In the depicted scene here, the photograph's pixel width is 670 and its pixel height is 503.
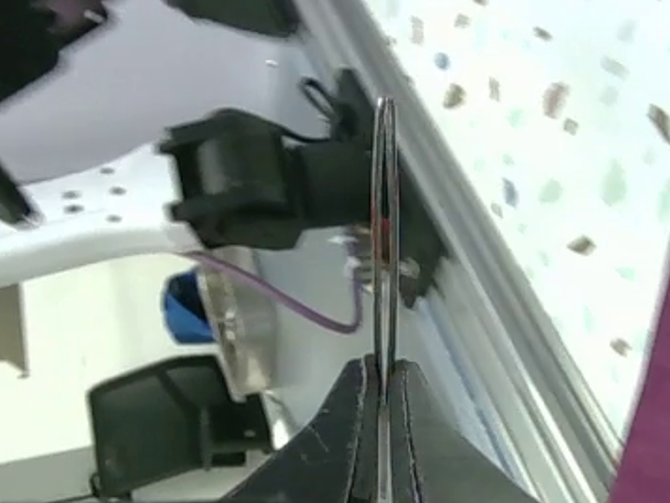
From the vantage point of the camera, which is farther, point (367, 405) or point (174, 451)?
point (174, 451)

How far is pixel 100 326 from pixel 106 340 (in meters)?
0.057

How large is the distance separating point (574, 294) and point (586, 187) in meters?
0.054

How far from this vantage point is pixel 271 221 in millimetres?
493

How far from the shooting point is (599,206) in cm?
33.2

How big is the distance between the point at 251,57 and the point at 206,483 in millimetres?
1867

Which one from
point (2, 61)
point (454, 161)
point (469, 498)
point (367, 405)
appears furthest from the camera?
point (454, 161)

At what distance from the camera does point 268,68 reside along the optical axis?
81.8 cm

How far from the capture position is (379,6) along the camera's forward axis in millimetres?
543

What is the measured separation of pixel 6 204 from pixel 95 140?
0.717 metres

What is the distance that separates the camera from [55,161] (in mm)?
830

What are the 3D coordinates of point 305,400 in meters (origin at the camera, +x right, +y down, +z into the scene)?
(-0.032, 0.168, 0.836)

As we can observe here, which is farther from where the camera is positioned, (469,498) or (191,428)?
(191,428)

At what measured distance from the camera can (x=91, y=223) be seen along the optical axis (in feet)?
1.581

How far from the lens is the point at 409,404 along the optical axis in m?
0.111

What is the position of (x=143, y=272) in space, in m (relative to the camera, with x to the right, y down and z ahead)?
(-0.712, 0.080, 2.839)

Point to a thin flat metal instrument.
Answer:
[382,196]

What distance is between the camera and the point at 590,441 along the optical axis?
357mm
